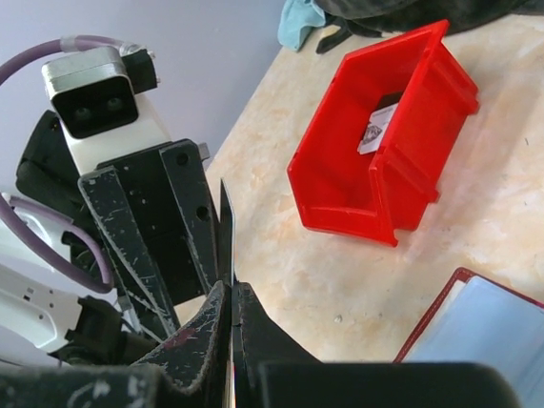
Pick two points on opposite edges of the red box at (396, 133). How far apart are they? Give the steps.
Real span ≈ 13.5 cm
Edges: (324, 97), (446, 159)
Span in the image = √((446 − 324)² + (159 − 97)²) = 137 px
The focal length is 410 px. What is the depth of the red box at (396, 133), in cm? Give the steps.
Distance = focal length × real span ÷ span in the image = 410 × 13.5 ÷ 137 = 40.4 cm
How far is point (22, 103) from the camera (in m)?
0.71
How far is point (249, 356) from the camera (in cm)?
8.0
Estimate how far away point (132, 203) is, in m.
0.23
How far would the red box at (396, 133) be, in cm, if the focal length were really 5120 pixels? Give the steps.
Distance = focal length × real span ÷ span in the image = 5120 × 13.5 ÷ 137 = 504.5 cm
